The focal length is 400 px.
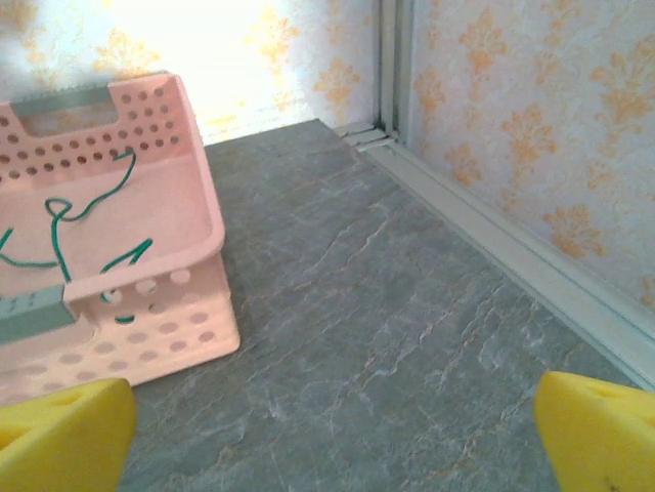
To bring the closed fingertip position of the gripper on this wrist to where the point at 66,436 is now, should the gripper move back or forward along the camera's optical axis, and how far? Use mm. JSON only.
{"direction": "back", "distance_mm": 22}

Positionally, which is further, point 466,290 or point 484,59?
point 484,59

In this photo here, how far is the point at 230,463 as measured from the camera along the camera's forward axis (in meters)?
0.180

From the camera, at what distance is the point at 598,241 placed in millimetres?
310

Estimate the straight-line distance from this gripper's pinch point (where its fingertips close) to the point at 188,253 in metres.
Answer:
0.097

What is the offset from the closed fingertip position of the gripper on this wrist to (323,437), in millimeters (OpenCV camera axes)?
(-4, 56, 93)

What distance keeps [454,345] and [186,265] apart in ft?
0.486

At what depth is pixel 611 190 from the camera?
0.944 feet

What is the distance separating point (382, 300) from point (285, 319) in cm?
6.1

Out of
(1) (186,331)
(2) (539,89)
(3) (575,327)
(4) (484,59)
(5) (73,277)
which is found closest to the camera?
(1) (186,331)

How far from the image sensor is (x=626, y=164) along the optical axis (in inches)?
10.72

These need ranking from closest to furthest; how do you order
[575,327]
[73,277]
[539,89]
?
[575,327]
[73,277]
[539,89]

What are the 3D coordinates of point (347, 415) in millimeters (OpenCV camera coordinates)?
(8, 84, 194)

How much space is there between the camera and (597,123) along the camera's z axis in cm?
28.2

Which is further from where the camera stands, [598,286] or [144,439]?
[598,286]

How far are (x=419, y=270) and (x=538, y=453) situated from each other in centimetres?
12.5

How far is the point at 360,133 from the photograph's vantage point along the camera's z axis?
493 millimetres

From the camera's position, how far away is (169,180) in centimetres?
37.5

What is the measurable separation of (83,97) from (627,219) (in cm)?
45.9

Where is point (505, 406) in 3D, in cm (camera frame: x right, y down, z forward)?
(8.4, 7.9, 19.3)

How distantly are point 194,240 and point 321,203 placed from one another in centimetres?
10.7

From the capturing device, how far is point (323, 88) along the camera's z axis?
47.2 centimetres

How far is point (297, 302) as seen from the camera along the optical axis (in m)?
0.253

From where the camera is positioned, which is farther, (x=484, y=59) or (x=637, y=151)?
(x=484, y=59)

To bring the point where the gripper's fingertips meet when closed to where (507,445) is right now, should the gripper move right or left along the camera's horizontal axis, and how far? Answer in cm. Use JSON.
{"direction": "right", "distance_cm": 7.9}

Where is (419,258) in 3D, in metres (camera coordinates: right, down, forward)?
(0.061, 0.011, 0.278)

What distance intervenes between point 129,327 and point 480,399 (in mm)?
169
